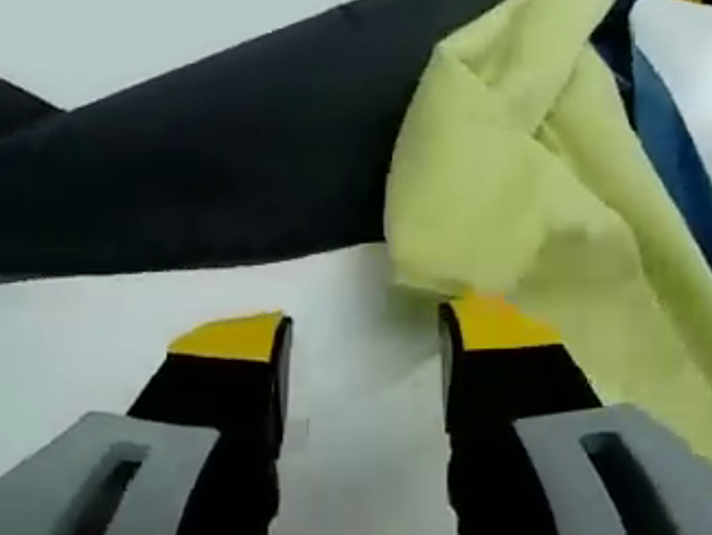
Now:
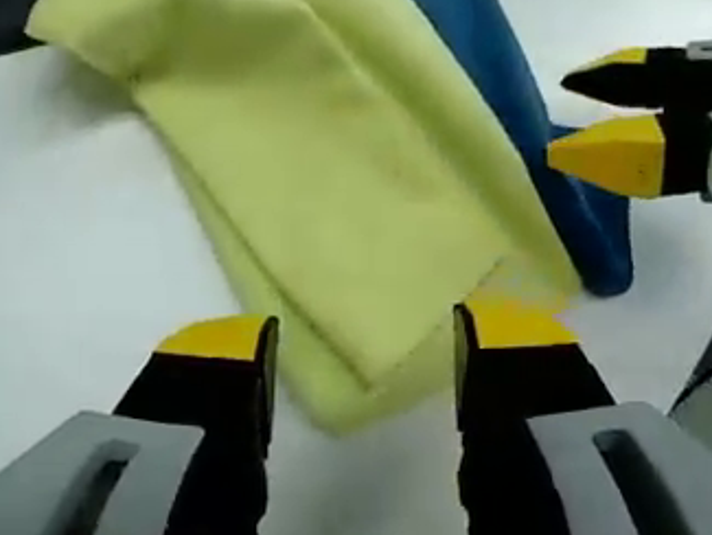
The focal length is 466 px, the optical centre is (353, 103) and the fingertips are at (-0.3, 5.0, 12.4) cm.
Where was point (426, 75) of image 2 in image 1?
[684, 270]
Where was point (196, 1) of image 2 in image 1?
[562, 236]
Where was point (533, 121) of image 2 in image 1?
out of view
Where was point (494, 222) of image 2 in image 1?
[708, 386]
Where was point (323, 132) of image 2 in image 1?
[622, 340]
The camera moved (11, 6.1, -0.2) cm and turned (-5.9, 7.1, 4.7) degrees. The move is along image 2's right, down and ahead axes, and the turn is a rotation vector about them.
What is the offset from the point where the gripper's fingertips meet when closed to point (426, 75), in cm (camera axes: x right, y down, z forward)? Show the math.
In image 1: (684, 270)
Lens distortion: too large to triangulate
Depth ≈ 18.9 cm
Right of the camera = (x - centre x) * depth / focal length = (426 - 353) * 18.9 / 466 = 3.0 cm
Down from the camera = (y - centre y) * depth / focal length = (75 - 103) * 18.9 / 466 = -1.1 cm
From the fingertips = (right, down, depth) - fingertips = (3.0, -1.1, 18.9) - (-0.3, 5.0, 12.4) = (3.3, -6.1, 6.5) cm
Is that point where the fingertips would close? no
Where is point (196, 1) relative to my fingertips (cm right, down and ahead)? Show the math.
In image 1: (562, 236)
Lens distortion: too large to triangulate
Depth ≈ 15.3 cm
Right of the camera ≈ -5.5 cm
Down from the camera ≈ -3.6 cm
From the fingertips = (right, down, depth) - fingertips = (-5.5, -3.6, 15.3) - (-0.3, 5.0, 12.4) = (-5.2, -8.6, 2.9) cm
Is that point where the fingertips would close? no
